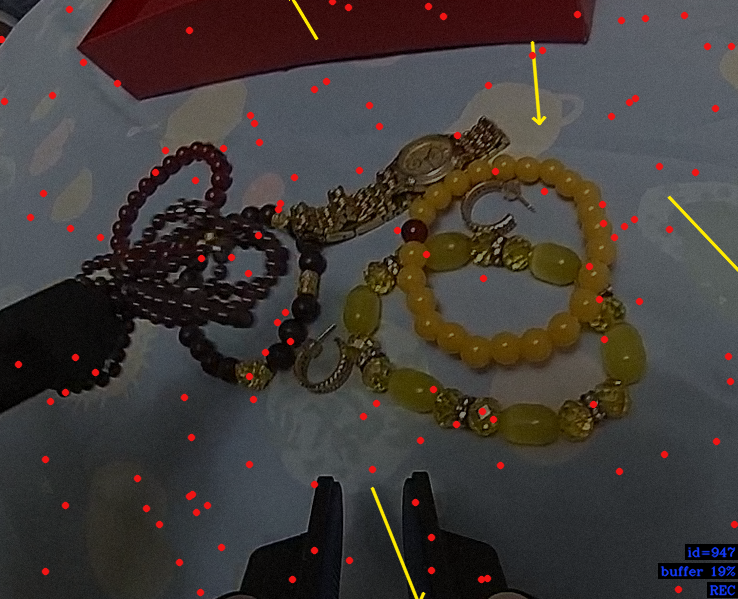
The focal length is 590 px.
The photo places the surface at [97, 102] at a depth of 0.327 metres.
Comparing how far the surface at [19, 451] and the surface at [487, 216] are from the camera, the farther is the surface at [19, 451].
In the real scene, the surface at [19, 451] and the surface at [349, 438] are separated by 0.165 metres, point to point.
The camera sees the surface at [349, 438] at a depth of 0.152 metres.
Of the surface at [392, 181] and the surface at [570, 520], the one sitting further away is the surface at [392, 181].
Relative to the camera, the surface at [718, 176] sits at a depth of 0.136 metres.
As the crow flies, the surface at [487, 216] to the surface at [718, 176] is 0.067 metres.
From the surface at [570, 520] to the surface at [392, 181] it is 0.111 metres.
